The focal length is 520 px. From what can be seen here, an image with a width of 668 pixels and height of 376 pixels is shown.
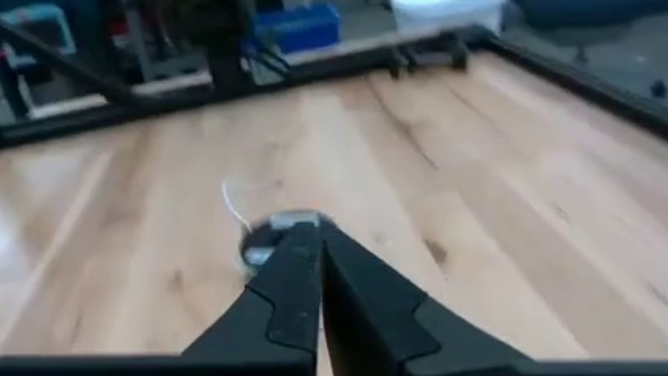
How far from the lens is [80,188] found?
1.745ft

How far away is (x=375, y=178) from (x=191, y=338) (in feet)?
0.719

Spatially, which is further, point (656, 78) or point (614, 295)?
point (656, 78)

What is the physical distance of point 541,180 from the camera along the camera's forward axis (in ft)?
1.405

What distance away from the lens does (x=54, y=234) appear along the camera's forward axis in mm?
454

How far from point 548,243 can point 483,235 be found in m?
0.040

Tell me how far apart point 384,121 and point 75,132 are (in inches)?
17.09

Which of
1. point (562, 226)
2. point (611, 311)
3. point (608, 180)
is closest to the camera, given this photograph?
point (611, 311)

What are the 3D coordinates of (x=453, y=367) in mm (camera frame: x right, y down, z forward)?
(13, 19, 59)

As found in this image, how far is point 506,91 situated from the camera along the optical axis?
0.593 m

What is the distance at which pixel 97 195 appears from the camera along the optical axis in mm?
510

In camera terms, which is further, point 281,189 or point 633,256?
point 281,189

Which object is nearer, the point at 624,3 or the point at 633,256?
the point at 633,256

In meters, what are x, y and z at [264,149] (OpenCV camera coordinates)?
(-0.077, -0.041, 0.551)

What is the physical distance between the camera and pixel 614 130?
19.03 inches

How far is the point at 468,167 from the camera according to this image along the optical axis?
461 mm

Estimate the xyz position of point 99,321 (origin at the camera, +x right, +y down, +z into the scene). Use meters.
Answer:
(-0.162, 0.092, 0.342)

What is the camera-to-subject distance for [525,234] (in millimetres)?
371

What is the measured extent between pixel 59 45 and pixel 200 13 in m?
1.929

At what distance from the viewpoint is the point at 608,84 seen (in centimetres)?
54.6

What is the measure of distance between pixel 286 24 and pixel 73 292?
1.907 m

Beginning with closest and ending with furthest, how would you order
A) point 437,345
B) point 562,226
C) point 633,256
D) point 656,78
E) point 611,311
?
1. point 437,345
2. point 611,311
3. point 633,256
4. point 562,226
5. point 656,78

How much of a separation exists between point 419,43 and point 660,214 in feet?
1.412
